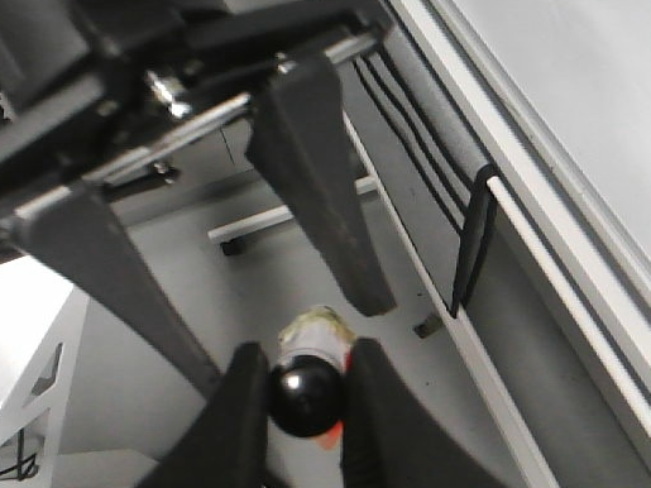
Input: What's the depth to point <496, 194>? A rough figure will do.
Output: 0.48 m or so.
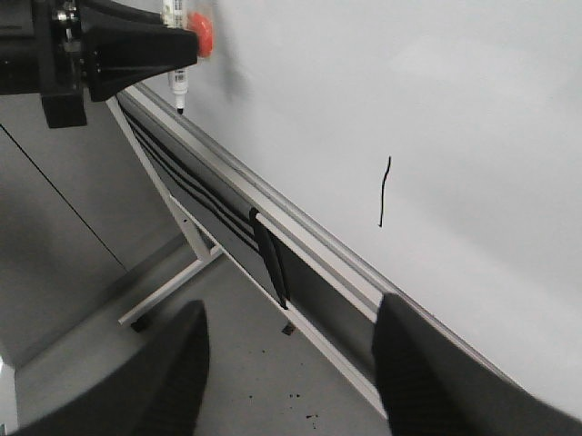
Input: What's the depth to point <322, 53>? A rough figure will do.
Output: 0.25 m or so.
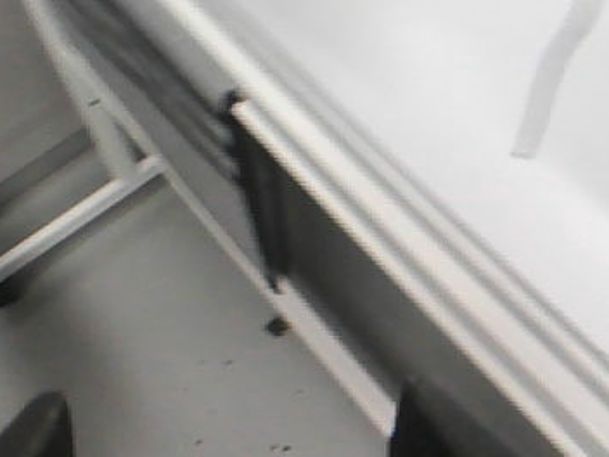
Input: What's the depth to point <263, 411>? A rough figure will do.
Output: 1.18 m or so.
